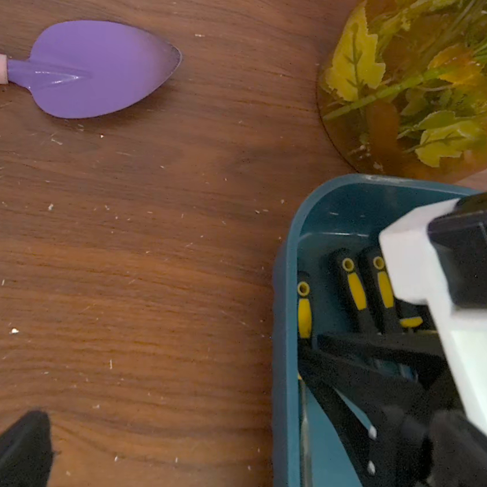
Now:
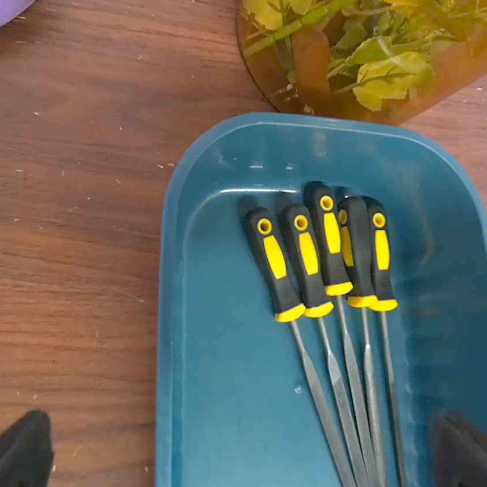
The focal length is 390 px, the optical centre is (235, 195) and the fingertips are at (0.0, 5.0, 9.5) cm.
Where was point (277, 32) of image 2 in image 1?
[354, 103]
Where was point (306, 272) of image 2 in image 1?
[384, 305]
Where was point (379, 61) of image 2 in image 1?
[439, 127]
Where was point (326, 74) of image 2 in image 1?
[395, 137]
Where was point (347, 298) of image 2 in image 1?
[417, 330]
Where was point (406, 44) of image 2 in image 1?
[466, 116]
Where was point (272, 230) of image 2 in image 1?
[354, 268]
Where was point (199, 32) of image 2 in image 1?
[286, 101]
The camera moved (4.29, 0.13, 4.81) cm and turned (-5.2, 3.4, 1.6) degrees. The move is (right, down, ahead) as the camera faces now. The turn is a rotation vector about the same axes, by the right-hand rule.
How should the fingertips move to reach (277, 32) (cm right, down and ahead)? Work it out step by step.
Same point in image 1: (354, 103)
Lens distortion: small
With the camera's turn undone = (354, 103) rotated by (5.2, -3.4, -1.6) degrees = (329, 63)
Shift in x = 329 - 277 = 52 px
Pixels from centre = 329 - 235 = 94 px
Depth = (focal length · move right - pixels from centre · move ahead) / shift = (390 · 4.29 - 94 · 4.81) / 52 = (1673.1 - 452.14) / 52 = 1220.96 / 52 = 23.5 cm
Right of the camera ≈ 2.5 cm
Down from the camera ≈ -9.3 cm
Offset = (right, down, depth) - fingertips = (2.5, -9.3, 23.5) - (0.0, 5.0, 9.5) = (2.5, -14.3, 14.0) cm
Would the fingertips close on that exact spot? no
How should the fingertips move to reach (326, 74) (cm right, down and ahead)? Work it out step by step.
Same point in image 1: (395, 137)
Lens distortion: small
With the camera's turn undone = (395, 137) rotated by (5.2, -3.4, -1.6) degrees = (369, 98)
Shift in x = 369 - 326 = 43 px
Pixels from centre = 369 - 235 = 134 px
Depth = (focal length · move right - pixels from centre · move ahead) / shift = (390 · 4.29 - 134 · 4.81) / 43 = (1673.1 - 644.54) / 43 = 1028.56 / 43 = 23.9 cm
Right of the camera ≈ 5.5 cm
Down from the camera ≈ -7.0 cm
Offset = (right, down, depth) - fingertips = (5.5, -7.0, 23.9) - (0.0, 5.0, 9.5) = (5.5, -12.0, 14.4) cm
Would the fingertips close on that exact spot? no
